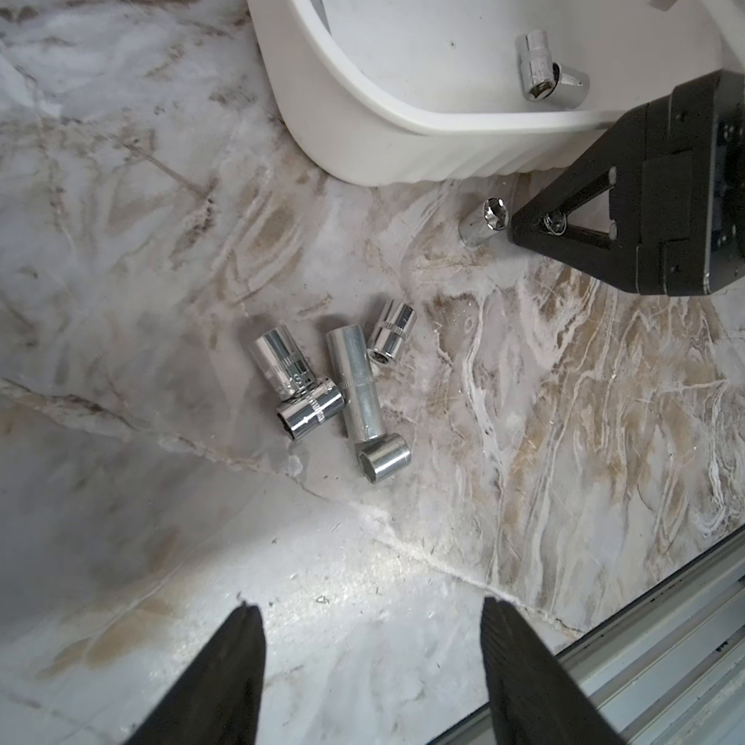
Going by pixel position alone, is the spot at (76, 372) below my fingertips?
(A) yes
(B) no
B

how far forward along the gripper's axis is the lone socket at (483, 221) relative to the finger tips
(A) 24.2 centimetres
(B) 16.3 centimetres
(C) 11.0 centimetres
B

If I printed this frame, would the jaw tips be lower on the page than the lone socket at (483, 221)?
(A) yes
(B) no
A

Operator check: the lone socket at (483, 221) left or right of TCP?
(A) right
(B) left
A

